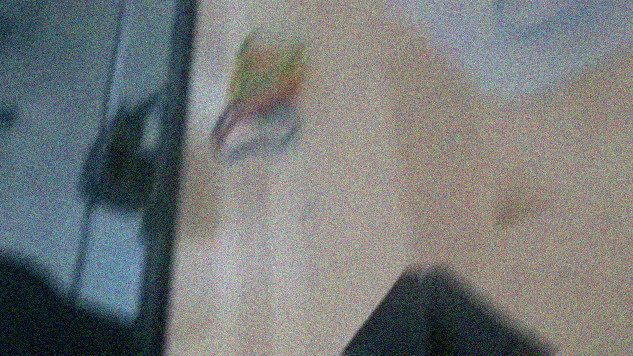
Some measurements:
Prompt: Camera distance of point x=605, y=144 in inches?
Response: 8.0

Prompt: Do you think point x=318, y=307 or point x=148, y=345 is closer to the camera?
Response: point x=318, y=307

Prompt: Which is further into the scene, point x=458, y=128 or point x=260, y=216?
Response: point x=260, y=216

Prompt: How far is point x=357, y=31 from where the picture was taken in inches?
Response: 13.3

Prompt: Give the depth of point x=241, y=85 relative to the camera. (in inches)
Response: 15.3

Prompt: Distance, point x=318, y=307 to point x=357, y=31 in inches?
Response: 7.1

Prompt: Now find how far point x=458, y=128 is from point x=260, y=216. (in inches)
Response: 5.4

